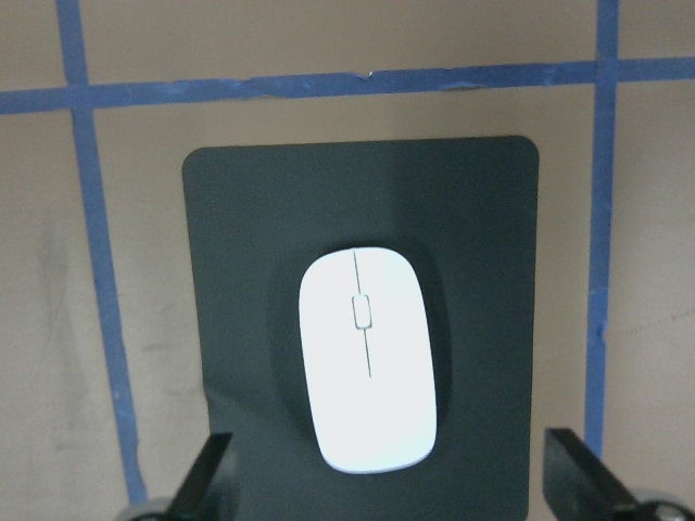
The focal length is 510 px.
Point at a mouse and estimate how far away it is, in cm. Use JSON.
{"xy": [363, 317], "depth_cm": 22.5}
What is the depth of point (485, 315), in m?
0.249
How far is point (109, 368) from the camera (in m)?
0.249
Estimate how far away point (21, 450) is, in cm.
25.6
